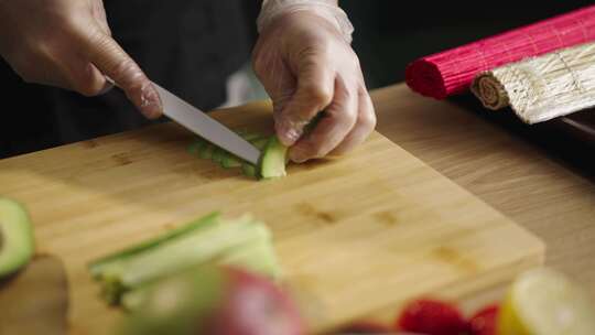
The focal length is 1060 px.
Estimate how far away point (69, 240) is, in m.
0.691
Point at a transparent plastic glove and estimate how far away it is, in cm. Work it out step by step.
Location: (313, 85)
Edges: (284, 13), (341, 153)
Apparent size = √((341 - 284)² + (153 - 13)²) = 151 px
Actual size ≈ 11.0 cm
Depth = focal length · actual size / apparent size = 1060 · 11.0 / 151 = 77.2 cm
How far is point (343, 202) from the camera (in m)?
0.727
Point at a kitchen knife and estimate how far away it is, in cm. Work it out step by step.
Location: (206, 126)
Edges: (153, 84), (258, 159)
Apparent size = √((258 - 153)² + (159 - 84)²) = 129 px
Actual size ≈ 9.5 cm
Depth = focal length · actual size / apparent size = 1060 · 9.5 / 129 = 78.1 cm
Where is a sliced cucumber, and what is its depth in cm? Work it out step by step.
Location: (186, 254)
Edges: (94, 276), (270, 236)
Apparent size = √((270 - 94)² + (276 - 236)²) = 180 px
Actual size ≈ 10.9 cm
Depth = focal length · actual size / apparent size = 1060 · 10.9 / 180 = 64.2 cm
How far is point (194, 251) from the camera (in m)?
0.632
